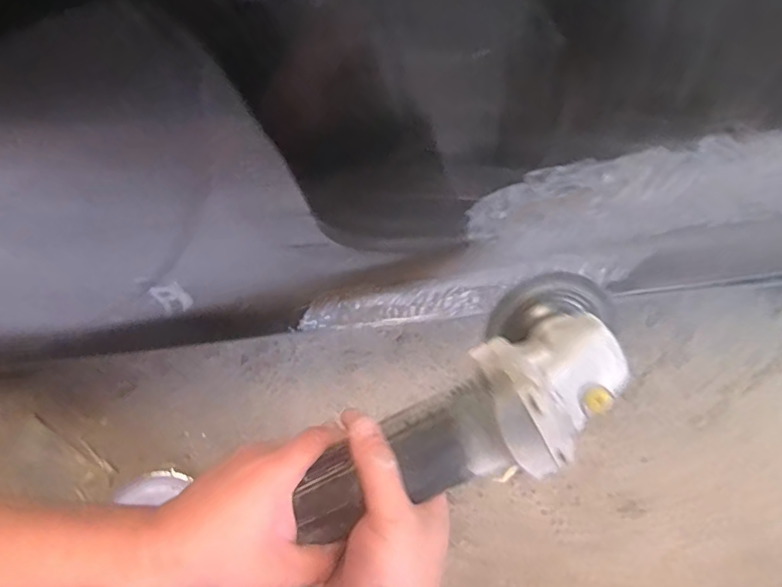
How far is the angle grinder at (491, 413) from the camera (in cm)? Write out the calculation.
Edges: (302, 545), (598, 285)
Physical size ~ 24.8 cm
Size in the image = sqrt((598 - 302)**2 + (545 - 285)**2) = 394 px
Focal length ~ 530 px
Depth = focal length * physical size / size in the image = 530 * 24.8 / 394 = 33.4 cm
